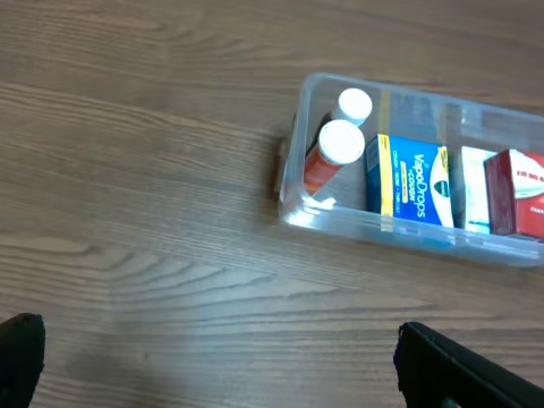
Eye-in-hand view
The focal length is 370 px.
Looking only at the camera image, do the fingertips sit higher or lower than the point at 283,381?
Higher.
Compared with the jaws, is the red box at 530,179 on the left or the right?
Right.
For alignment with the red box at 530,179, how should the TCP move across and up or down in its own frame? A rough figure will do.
Right by 30 centimetres and down by 6 centimetres.
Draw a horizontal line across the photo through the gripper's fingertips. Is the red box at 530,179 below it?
No.
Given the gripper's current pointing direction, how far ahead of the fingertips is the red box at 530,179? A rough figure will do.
Approximately 26 centimetres.
